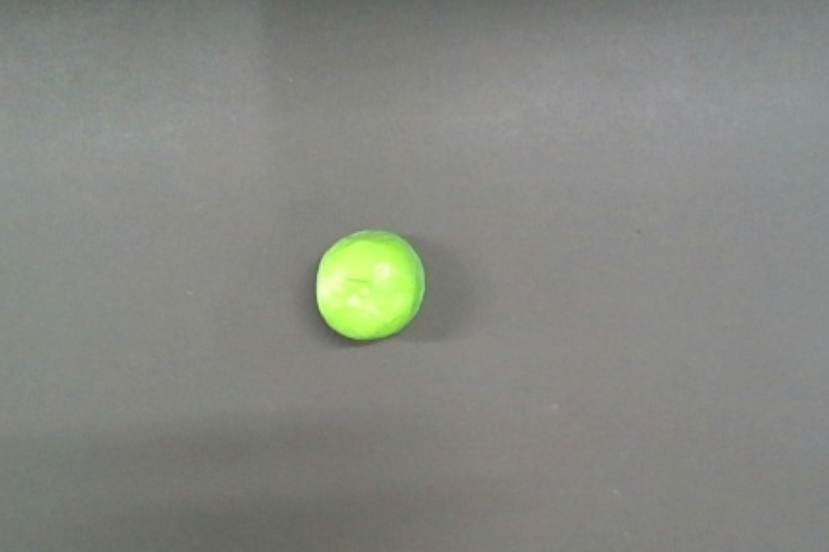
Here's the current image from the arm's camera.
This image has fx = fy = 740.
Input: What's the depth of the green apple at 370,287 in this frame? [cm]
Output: 48.4 centimeters
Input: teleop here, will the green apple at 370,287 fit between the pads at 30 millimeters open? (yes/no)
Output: no
